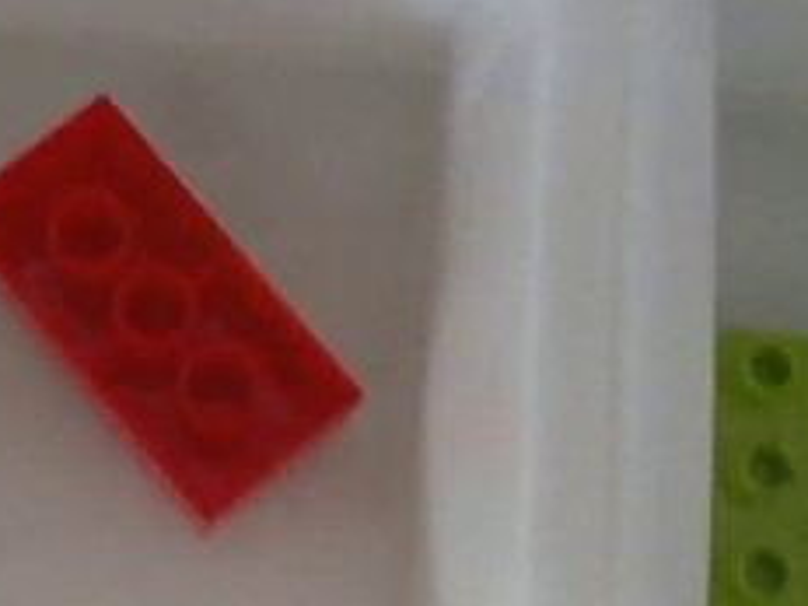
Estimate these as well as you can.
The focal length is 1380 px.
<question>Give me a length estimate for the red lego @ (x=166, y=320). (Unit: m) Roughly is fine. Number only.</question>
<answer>0.06</answer>
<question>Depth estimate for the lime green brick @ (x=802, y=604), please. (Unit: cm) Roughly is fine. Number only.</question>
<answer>21</answer>
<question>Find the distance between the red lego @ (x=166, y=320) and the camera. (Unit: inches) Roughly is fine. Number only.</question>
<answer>8</answer>
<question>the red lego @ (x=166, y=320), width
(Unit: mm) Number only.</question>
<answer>31</answer>
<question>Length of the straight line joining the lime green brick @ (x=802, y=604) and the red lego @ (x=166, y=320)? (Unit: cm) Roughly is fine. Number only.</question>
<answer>11</answer>
